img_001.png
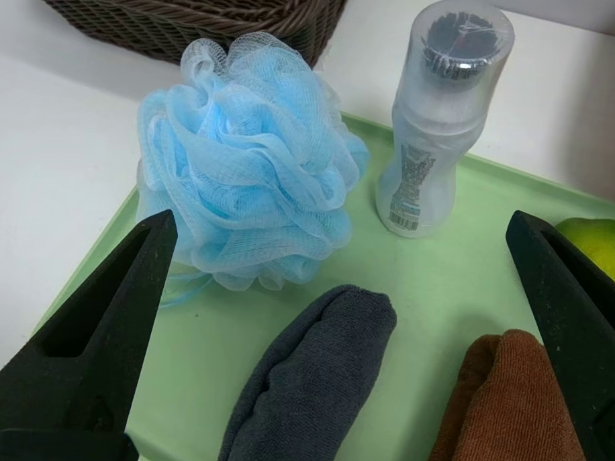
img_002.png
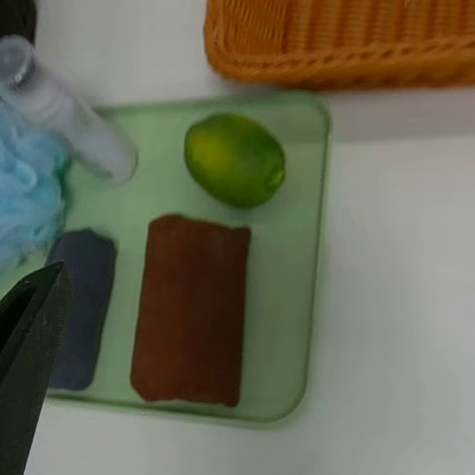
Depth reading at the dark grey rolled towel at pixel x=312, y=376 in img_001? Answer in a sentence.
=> Relative to the camera, the dark grey rolled towel at pixel x=312, y=376 in img_001 sits at a depth of 219 millimetres.
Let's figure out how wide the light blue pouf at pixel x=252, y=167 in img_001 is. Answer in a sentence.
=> The estimated width of the light blue pouf at pixel x=252, y=167 in img_001 is 129 millimetres.
